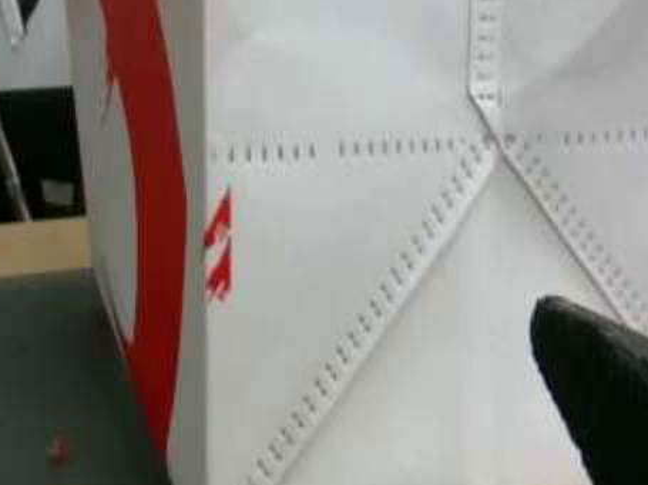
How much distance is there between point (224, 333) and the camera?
19.1 cm

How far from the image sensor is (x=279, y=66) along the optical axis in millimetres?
189

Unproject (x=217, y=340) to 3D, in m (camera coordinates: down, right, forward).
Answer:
(0.020, -0.030, 0.190)

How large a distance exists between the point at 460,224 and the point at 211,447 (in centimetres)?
9.0

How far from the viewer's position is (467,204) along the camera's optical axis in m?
0.22

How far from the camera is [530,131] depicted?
22.7 centimetres

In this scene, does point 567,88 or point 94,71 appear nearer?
point 567,88

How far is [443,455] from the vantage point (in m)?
0.23

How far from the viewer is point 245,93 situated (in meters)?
0.18

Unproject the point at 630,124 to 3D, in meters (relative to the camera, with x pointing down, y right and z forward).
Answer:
(-0.027, 0.093, 0.241)

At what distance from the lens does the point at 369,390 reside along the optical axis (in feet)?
0.70

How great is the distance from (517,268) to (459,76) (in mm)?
50

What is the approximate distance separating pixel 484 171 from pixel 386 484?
0.08 metres

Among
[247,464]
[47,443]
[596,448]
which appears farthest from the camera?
[47,443]

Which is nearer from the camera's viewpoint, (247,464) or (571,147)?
(247,464)

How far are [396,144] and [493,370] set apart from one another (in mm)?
66

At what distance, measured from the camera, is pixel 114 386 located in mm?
336

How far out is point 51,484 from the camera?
9.84 inches

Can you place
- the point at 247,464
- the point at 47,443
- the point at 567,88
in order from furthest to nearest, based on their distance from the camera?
the point at 47,443 → the point at 567,88 → the point at 247,464

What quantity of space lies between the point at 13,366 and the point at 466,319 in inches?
9.82

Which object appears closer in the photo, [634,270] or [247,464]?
[247,464]

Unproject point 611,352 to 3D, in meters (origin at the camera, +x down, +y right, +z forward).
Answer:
(0.012, 0.040, 0.110)

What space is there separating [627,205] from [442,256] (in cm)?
6.7
